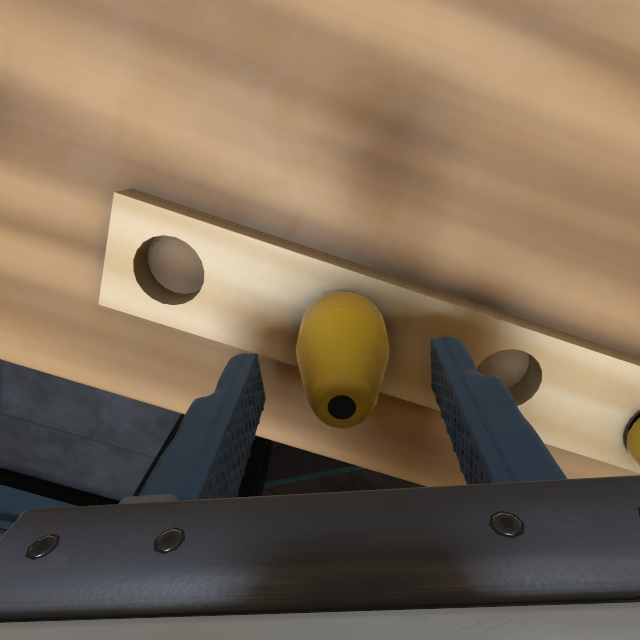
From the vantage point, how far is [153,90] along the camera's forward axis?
0.598 feet

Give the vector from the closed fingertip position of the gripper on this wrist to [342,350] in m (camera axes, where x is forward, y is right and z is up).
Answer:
(-0.014, -0.002, 0.008)

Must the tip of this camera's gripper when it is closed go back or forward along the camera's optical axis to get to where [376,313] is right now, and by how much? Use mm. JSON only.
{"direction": "forward", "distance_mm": 19}

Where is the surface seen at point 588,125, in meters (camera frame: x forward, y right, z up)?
(0.179, 0.107, 0.078)

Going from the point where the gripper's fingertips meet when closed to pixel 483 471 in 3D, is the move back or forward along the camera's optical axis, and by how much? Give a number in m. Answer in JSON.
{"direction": "back", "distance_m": 0.065}

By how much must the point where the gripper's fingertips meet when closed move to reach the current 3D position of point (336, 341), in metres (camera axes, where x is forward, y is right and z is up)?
(-0.010, -0.003, 0.011)

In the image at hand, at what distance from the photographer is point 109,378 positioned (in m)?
0.23

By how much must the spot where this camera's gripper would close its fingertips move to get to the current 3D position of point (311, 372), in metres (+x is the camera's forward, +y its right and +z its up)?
(-0.015, -0.012, 0.001)

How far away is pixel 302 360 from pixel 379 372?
28 mm

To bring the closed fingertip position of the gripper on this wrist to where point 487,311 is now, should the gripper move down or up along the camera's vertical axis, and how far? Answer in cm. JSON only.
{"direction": "up", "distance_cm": 2.2}

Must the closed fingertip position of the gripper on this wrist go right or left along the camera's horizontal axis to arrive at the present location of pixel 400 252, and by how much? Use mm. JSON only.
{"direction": "right", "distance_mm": 27}

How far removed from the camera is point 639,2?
16.3 cm

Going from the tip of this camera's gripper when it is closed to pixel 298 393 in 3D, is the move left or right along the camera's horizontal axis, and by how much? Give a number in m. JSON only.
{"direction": "left", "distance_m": 0.020}

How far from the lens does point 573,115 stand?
17.8cm

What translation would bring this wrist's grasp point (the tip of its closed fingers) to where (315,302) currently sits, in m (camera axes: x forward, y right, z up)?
(0.025, -0.011, 0.025)

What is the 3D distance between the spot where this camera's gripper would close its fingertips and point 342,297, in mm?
33

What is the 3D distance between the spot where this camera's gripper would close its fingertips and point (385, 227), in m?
0.07

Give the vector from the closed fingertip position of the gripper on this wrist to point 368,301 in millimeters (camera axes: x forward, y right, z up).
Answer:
(24, 11, 26)

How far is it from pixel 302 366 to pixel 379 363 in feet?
0.09

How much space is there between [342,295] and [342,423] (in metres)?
0.06
